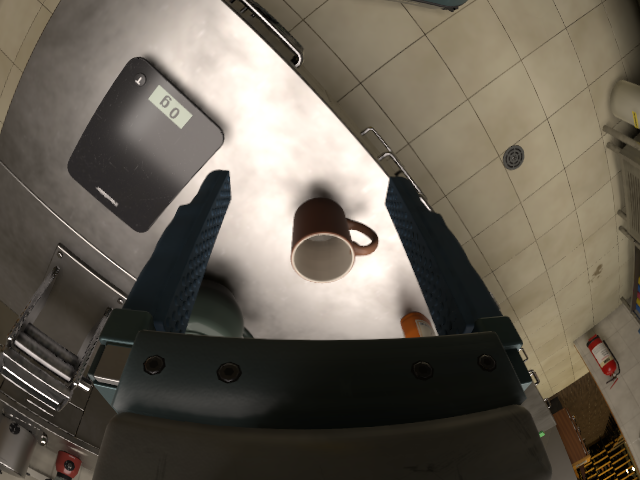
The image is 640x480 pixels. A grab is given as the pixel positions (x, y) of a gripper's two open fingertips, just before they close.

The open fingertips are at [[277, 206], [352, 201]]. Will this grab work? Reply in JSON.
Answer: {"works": false, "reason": "misses"}

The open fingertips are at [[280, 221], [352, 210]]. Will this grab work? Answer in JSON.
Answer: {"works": false, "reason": "slips"}

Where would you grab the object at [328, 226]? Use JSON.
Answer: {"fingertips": [[286, 247], [355, 241]]}

